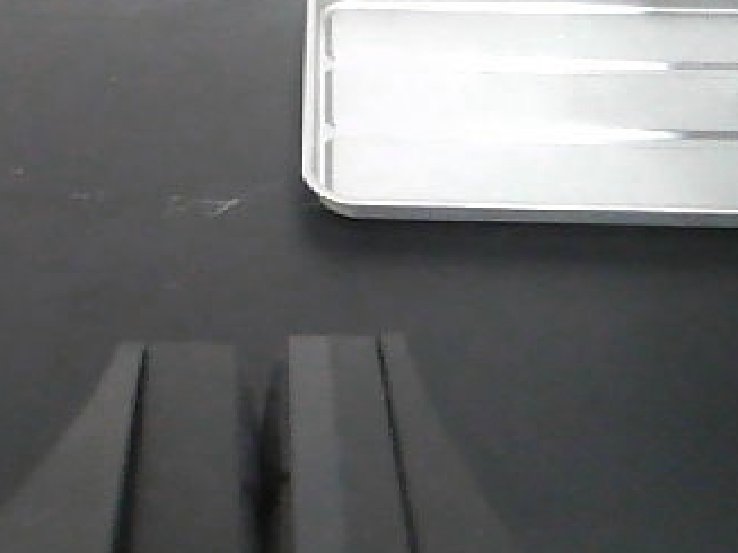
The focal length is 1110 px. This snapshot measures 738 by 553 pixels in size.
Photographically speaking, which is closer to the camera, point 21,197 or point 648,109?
point 21,197

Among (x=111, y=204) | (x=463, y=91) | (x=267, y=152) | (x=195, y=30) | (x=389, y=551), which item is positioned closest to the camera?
(x=389, y=551)

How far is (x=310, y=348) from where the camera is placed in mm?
114

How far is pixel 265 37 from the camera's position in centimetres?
43.1

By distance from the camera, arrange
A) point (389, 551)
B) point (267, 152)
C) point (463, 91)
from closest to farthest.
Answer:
point (389, 551) < point (267, 152) < point (463, 91)

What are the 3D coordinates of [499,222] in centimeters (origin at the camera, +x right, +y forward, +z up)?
(4.1, 35.3, 1.7)

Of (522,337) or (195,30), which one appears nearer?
(522,337)

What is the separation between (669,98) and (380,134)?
10.7 cm

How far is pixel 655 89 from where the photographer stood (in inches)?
16.12

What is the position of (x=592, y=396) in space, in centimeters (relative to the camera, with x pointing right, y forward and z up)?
(5.8, 30.6, -3.0)

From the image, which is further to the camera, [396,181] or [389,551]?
[396,181]

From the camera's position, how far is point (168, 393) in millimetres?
106

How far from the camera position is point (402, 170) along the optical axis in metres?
0.367

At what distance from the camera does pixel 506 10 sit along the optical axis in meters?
0.446

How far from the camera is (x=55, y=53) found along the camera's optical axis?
1.365ft

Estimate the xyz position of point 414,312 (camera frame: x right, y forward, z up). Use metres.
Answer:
(0.013, 0.324, -0.010)

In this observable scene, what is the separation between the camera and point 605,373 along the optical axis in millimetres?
312

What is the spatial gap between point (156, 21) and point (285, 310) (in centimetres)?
17.3

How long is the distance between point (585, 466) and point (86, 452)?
21.0 centimetres

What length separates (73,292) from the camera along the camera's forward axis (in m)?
0.321

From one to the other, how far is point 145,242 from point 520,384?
0.119 meters

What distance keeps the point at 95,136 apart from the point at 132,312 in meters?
0.089

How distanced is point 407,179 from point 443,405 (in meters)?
0.091
